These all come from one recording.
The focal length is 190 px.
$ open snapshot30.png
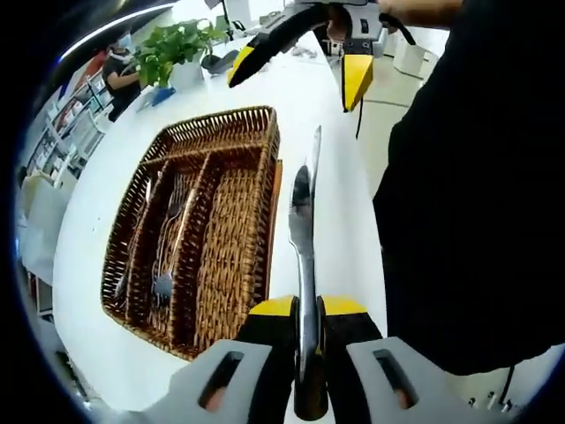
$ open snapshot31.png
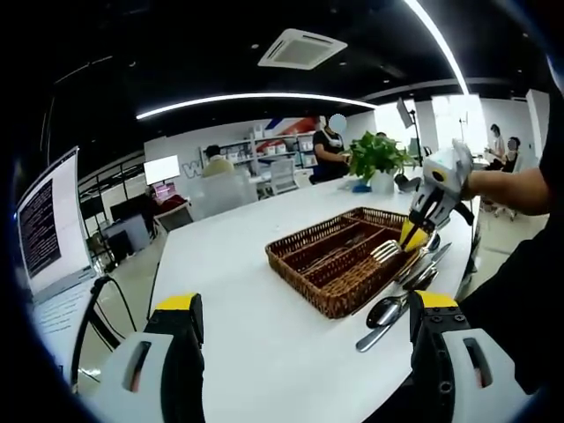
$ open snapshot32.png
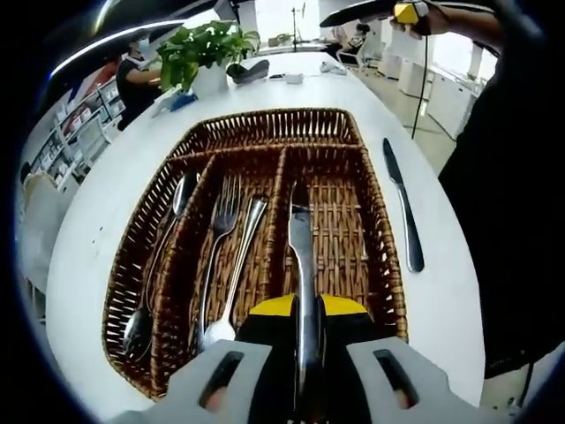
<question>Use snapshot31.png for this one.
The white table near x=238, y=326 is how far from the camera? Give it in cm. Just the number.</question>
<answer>25.5</answer>
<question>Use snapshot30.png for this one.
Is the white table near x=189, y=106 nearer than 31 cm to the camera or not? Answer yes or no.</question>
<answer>No.</answer>
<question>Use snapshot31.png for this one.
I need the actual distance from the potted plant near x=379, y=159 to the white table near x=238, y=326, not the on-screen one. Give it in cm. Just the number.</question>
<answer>87.6</answer>
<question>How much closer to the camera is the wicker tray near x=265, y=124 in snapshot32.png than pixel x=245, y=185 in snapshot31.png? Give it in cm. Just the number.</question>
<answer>103.9</answer>
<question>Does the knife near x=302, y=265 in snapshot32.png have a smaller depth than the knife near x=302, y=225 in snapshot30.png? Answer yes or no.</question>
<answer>Yes.</answer>
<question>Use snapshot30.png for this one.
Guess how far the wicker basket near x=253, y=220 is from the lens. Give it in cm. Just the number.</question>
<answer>17.5</answer>
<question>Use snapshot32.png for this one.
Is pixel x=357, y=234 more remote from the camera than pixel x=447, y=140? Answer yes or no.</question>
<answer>No.</answer>
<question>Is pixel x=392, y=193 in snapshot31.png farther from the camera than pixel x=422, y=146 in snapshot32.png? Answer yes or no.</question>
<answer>No.</answer>
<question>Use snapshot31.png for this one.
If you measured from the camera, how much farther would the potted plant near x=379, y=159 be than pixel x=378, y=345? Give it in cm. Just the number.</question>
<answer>62.7</answer>
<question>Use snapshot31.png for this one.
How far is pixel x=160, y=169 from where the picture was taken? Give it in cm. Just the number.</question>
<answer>227.4</answer>
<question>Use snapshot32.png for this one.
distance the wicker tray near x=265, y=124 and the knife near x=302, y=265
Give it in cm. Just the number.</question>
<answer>22.1</answer>
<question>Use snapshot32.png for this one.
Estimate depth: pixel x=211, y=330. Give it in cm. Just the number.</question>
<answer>11.9</answer>
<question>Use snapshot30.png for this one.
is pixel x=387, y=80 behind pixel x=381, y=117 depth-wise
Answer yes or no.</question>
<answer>Yes.</answer>
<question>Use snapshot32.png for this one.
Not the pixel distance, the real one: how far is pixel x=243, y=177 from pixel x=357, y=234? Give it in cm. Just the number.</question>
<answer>14.7</answer>
